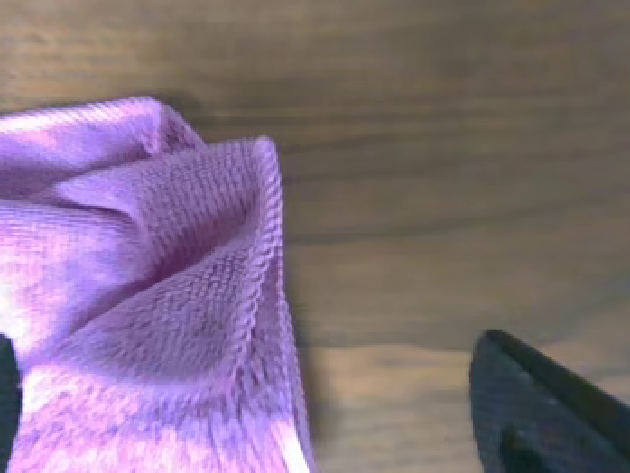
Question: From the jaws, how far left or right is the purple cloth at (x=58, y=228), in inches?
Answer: left 1.8 inches

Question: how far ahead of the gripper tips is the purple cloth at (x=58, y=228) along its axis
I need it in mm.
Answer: 57 millimetres

